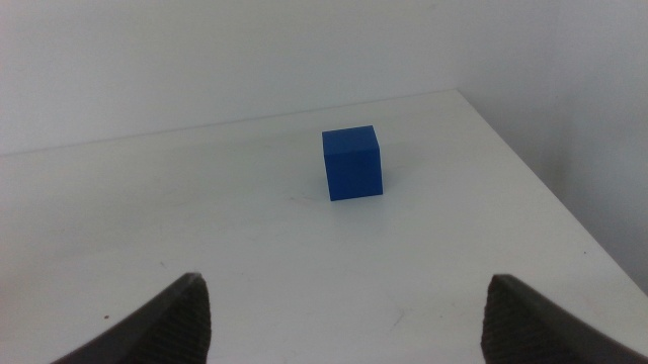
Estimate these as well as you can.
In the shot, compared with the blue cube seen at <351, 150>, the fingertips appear lower.
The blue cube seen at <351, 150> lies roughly 11.7 inches from the fingertips.
